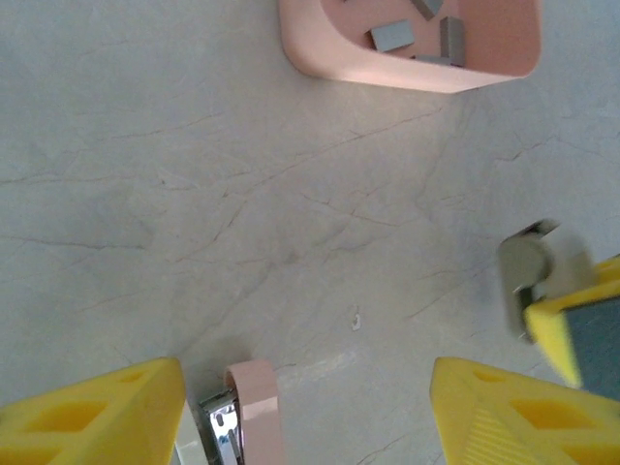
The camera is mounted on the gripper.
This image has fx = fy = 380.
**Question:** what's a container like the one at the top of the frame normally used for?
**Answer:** It's normally used for holding small loose items so they stay together.

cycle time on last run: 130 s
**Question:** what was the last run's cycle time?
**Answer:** 130 s

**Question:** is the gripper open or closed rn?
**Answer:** Open, fingers spread apart

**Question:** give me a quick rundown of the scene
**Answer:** A pale, marble-patterned surface with a pink container at the top holding small grey blocks. A pink and metal object sits at the bottom between two yellow gripper fingers. At the right edge there's a blurry yellow and dark grey item with a greyish part next to it.

